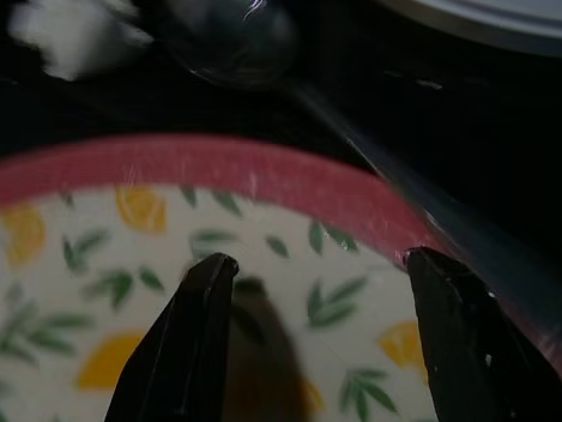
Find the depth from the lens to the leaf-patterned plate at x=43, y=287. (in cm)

12.0 centimeters

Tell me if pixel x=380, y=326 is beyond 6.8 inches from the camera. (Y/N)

N

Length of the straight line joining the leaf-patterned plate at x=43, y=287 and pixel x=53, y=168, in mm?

34 millimeters

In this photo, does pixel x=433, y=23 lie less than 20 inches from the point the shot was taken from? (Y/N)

Y

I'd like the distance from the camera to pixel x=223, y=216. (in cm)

12.5 centimeters

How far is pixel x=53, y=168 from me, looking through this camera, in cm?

13.5 centimeters

